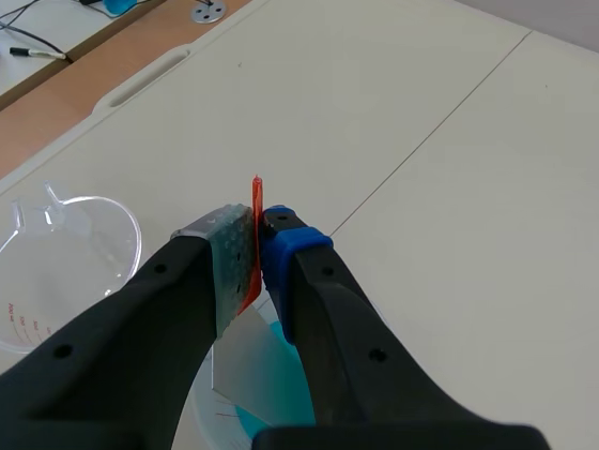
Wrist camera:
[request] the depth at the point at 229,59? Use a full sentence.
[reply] The camera sees the point at 229,59 at a depth of 426 millimeters.
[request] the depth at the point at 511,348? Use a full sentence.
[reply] The camera sees the point at 511,348 at a depth of 261 millimeters.
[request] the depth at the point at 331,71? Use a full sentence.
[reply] The camera sees the point at 331,71 at a depth of 400 millimeters.
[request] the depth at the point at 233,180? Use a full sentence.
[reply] The camera sees the point at 233,180 at a depth of 352 millimeters.
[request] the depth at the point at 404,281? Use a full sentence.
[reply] The camera sees the point at 404,281 at a depth of 291 millimeters.
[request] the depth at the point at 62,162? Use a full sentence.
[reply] The camera sees the point at 62,162 at a depth of 384 millimeters.
